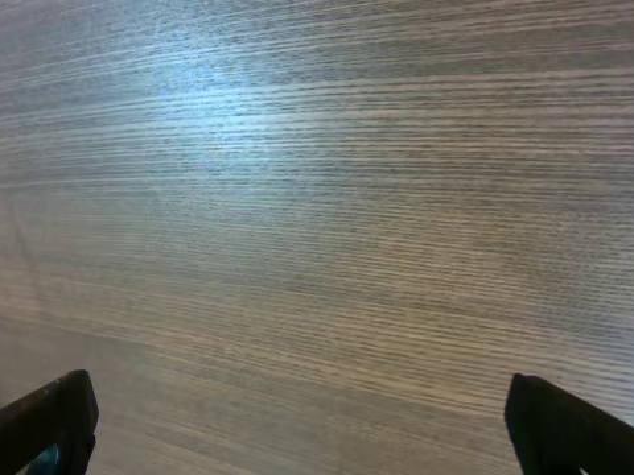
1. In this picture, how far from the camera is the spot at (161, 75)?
8.4 inches or so.
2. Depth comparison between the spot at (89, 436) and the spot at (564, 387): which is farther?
I'd go with the spot at (564, 387).
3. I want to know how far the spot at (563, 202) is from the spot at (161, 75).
Looks like 7.5 inches.
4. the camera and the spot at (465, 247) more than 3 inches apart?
yes
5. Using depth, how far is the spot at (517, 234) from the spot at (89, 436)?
6.2 inches
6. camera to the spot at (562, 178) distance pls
6.3 inches from the camera.
